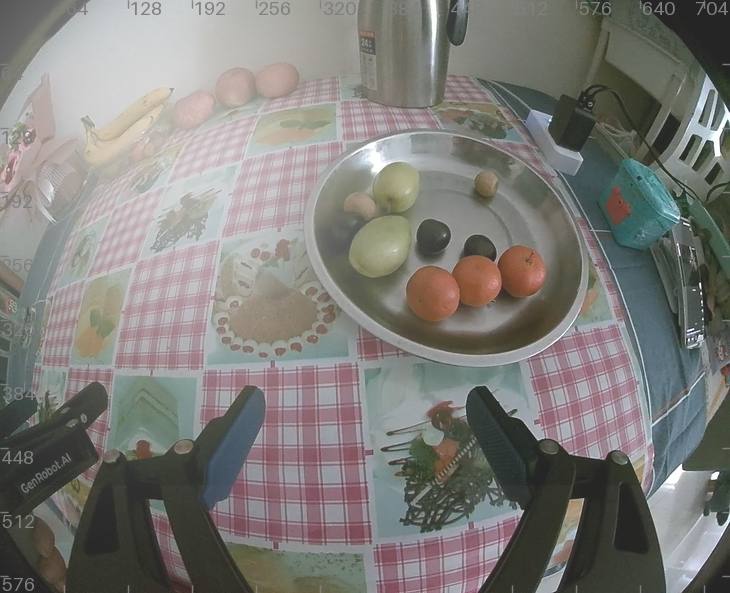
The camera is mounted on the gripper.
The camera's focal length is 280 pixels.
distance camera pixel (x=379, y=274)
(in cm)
It's roughly 19.5cm from the lens.
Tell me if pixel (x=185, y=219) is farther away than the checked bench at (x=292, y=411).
Yep.
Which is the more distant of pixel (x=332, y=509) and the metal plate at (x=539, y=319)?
The metal plate at (x=539, y=319) is deeper.
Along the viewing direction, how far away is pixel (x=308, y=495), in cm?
Somewhere near 14.8cm.
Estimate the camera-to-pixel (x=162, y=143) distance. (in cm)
33.6cm from the camera.
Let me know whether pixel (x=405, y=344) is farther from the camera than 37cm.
Nope.
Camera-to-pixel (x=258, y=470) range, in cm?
It's roughly 15.6cm from the lens.
